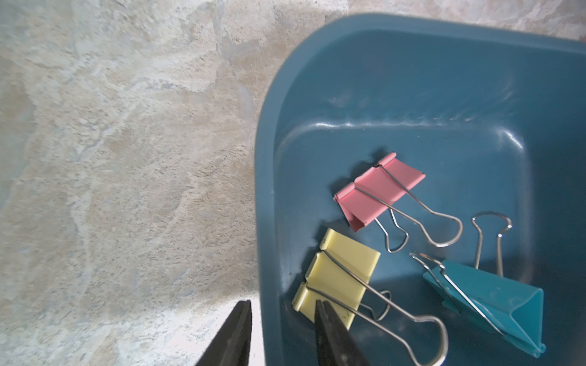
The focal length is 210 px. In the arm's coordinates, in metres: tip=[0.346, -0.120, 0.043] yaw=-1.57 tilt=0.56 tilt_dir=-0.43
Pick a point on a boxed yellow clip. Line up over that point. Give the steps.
Boxed yellow clip: pixel (339, 275)
Spot straight below the gripper: (278, 279)
Gap right in the image ≈ 0.033 m
Gap up in the image ≈ 0.003 m
Image right, in the arm's axes = (cos(yaw), sin(yaw)) = (cos(-1.57), sin(-1.57)) = (0.001, -1.000)
Image up, in the arm's axes = (-sin(yaw), cos(yaw)) = (1.000, 0.001)
Move = gap right · image right + gap up · image up = 0.033 · (0.001, -1.000) + 0.003 · (1.000, 0.001) = (0.003, -0.033) m
New position = tip + move = (0.346, -0.120) + (0.003, -0.033) = (0.349, -0.153) m
Distance to move = √(0.003² + (-0.033)²) = 0.033 m
Already lined up (within 0.02 m)? 0.033 ≥ 0.02, so no
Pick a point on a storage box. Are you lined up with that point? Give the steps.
Storage box: pixel (412, 80)
Spot straight below the gripper: (278, 279)
Gap right in the image ≈ 0.065 m
Gap up in the image ≈ 0.102 m
Image right, in the arm's axes = (cos(yaw), sin(yaw)) = (cos(-1.57), sin(-1.57)) = (0.001, -1.000)
Image up, in the arm's axes = (-sin(yaw), cos(yaw)) = (1.000, 0.001)
Move = gap right · image right + gap up · image up = 0.065 · (0.001, -1.000) + 0.102 · (1.000, 0.001) = (0.102, -0.065) m
New position = tip + move = (0.346, -0.120) + (0.102, -0.065) = (0.448, -0.185) m
Distance to move = √(0.102² + (-0.065)²) = 0.121 m
Lined up (within 0.02 m)? 0.121 ≥ 0.02, so no
